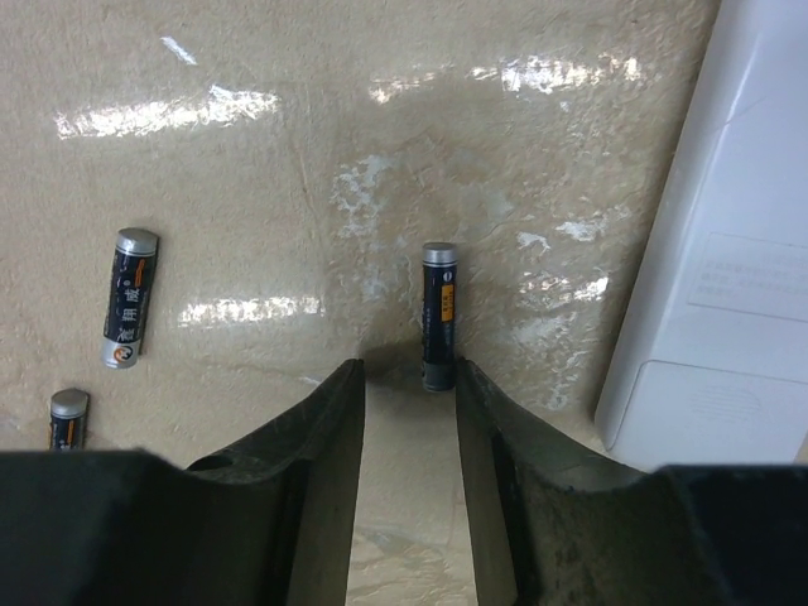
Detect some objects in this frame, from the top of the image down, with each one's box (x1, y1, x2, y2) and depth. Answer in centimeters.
- white plastic box: [596, 0, 808, 470], 12.7 cm
- black battery: [102, 229, 158, 369], 13.7 cm
- black battery: [422, 242, 457, 391], 13.2 cm
- black battery: [49, 389, 90, 451], 15.5 cm

